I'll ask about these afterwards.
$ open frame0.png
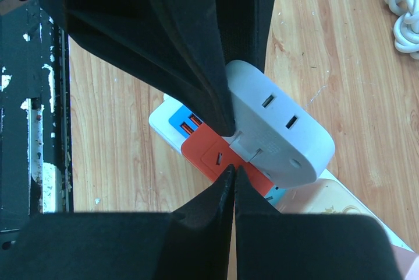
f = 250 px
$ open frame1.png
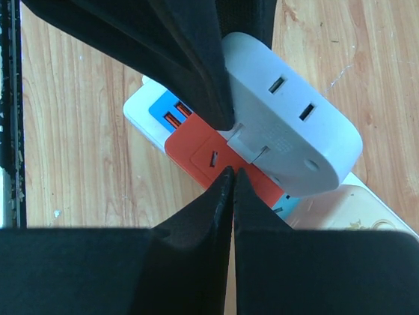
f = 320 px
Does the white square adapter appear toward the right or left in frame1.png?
right
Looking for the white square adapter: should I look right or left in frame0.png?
right
